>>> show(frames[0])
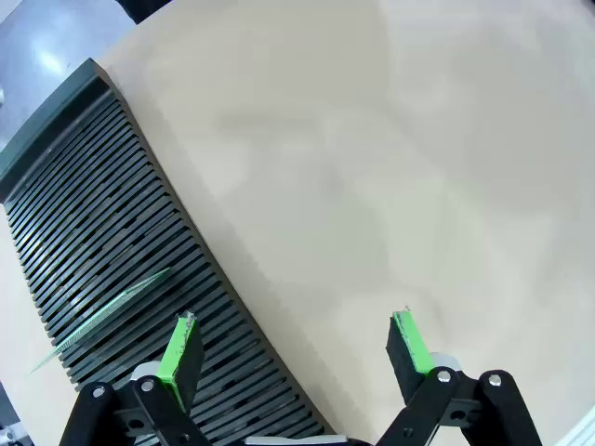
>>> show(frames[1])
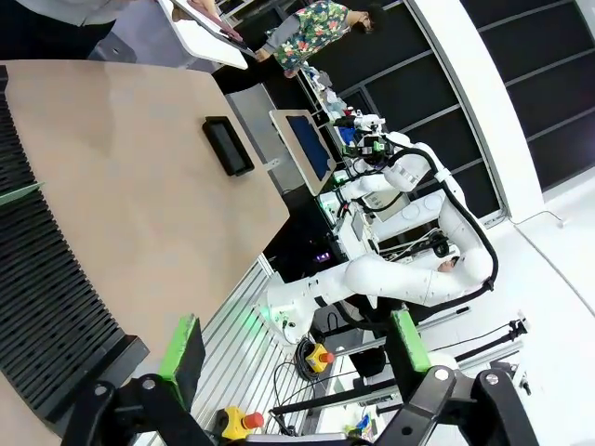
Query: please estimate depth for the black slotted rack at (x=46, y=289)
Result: Roughly 32.4 centimeters
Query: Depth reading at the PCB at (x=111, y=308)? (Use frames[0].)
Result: Roughly 23.3 centimeters
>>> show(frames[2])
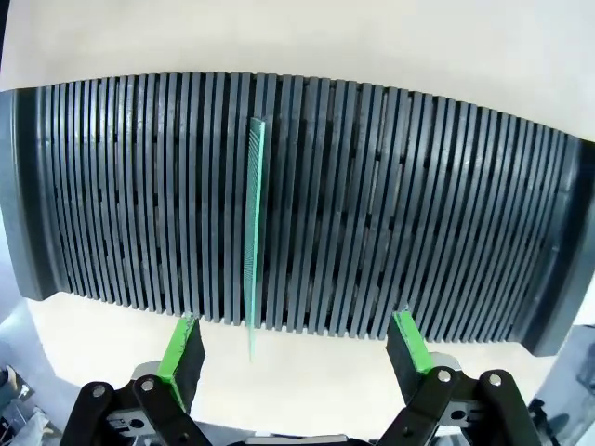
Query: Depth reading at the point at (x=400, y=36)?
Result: Roughly 19.2 centimeters
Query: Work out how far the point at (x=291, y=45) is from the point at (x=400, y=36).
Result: Roughly 7.3 centimeters
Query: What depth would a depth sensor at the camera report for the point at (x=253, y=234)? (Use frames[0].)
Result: Roughly 25.2 centimeters
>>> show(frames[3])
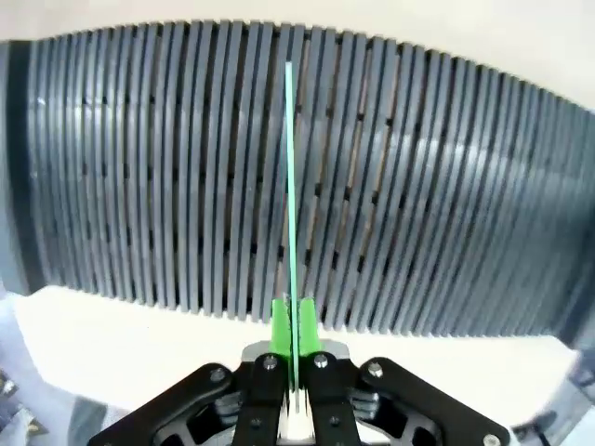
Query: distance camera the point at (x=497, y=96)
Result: Roughly 15.8 centimeters
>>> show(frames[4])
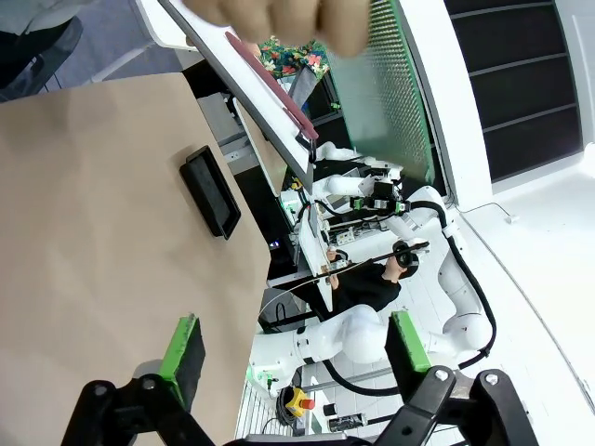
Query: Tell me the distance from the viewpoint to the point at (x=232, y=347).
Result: Roughly 61.1 centimeters
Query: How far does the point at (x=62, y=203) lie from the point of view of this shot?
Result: Roughly 32.9 centimeters
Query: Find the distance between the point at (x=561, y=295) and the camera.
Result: Roughly 262.3 centimeters
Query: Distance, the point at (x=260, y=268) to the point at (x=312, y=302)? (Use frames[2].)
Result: Roughly 4.4 centimeters
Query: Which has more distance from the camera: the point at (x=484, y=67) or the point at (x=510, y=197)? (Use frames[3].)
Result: The point at (x=510, y=197)
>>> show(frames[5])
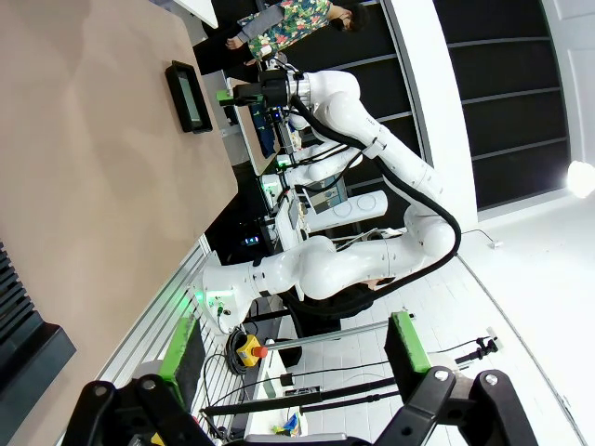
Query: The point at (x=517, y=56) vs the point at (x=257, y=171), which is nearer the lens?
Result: The point at (x=257, y=171)
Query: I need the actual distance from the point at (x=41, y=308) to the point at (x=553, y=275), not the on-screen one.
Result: Roughly 432.2 centimeters
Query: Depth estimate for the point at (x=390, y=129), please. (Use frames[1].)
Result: Roughly 460.5 centimeters
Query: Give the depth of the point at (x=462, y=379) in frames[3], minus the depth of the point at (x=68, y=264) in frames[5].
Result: -7.4 centimeters
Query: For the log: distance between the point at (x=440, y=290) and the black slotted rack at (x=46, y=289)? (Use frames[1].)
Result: Roughly 90.6 centimeters
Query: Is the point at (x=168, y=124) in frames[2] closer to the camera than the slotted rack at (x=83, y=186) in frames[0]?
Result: Yep
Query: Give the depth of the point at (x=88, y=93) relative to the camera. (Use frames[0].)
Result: Roughly 24.9 centimeters
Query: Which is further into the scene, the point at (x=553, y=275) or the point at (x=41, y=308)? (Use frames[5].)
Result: The point at (x=553, y=275)
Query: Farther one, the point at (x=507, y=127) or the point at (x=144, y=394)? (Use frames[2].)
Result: The point at (x=507, y=127)
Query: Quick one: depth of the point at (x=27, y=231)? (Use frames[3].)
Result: Roughly 17.9 centimeters
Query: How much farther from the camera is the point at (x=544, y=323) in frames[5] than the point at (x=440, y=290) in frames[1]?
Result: 167.5 centimeters
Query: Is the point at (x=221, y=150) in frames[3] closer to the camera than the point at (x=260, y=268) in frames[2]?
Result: Yep
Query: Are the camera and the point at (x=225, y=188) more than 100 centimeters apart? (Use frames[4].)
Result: Nope
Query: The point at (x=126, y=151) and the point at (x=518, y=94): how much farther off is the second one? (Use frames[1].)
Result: Roughly 333.0 centimeters
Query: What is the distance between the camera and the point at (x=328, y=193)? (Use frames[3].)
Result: Roughly 18.0 centimeters
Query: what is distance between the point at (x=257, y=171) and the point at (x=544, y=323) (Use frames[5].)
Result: Roughly 299.0 centimeters
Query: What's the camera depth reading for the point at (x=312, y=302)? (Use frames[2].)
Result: Roughly 23.5 centimeters
